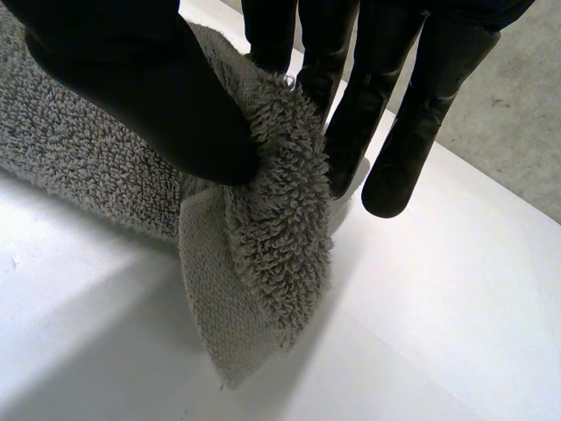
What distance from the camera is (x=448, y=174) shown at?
516mm

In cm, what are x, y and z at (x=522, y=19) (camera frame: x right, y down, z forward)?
(37.5, -28.7, 52.3)

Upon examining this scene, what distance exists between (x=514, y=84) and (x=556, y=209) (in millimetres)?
229

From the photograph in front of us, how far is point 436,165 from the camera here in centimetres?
52.5

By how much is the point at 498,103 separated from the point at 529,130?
6.7 cm

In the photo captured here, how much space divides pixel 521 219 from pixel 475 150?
0.166m

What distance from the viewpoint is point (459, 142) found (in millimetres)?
622

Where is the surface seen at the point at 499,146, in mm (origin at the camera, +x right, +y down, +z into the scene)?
(387, -108, 598)

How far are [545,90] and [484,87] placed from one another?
0.281 ft

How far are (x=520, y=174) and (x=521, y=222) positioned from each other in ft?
0.495

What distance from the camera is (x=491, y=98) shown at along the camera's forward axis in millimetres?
577

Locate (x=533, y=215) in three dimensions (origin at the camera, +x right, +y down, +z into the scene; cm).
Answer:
(41.4, 1.2, 55.3)

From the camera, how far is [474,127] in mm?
604

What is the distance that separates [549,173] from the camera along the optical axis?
0.579 metres

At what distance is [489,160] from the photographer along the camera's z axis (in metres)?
0.612

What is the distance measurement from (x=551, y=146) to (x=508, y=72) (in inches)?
5.61

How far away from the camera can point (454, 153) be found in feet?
2.065

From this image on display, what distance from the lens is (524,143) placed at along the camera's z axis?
579 mm
